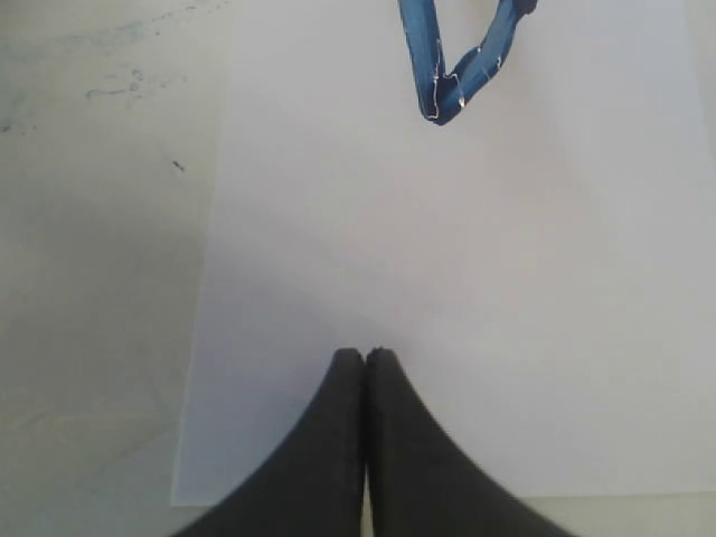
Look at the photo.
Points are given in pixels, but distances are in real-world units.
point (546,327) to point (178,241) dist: 11 centimetres
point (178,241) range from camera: 12 centimetres
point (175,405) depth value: 11 centimetres
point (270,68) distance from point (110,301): 7 centimetres
